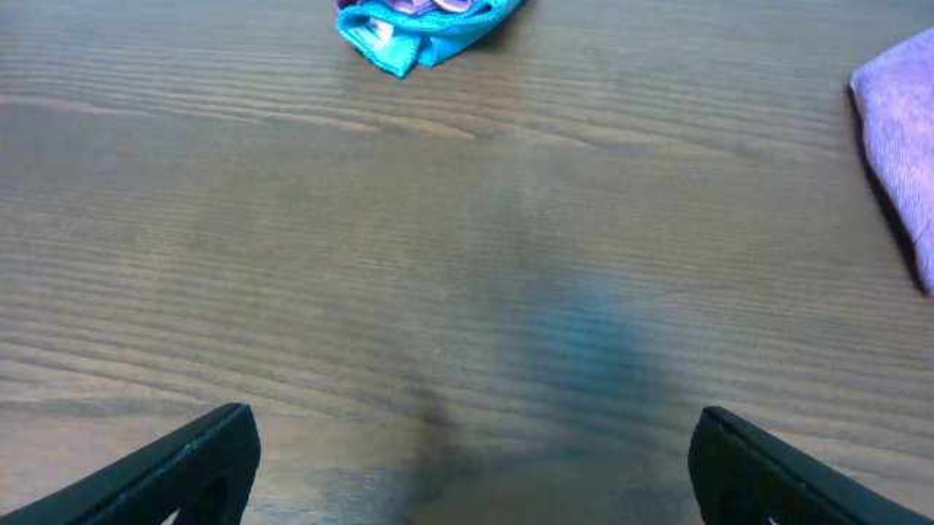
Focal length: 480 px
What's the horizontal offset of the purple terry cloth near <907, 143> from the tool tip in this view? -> 9.7 in to the right
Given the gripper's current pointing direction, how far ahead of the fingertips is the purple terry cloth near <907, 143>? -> 7.8 in
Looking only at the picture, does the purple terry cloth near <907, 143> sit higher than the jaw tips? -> yes
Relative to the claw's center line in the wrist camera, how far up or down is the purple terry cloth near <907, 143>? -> 0.6 in up
